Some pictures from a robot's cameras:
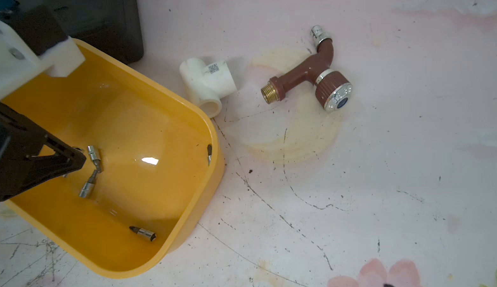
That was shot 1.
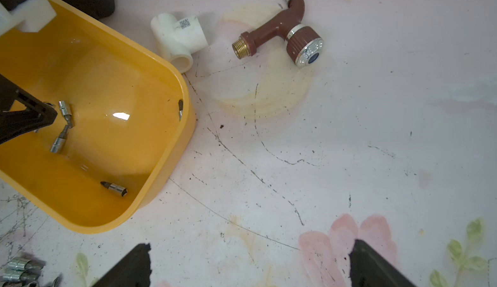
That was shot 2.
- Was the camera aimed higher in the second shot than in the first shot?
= no
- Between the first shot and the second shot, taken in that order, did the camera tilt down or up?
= down
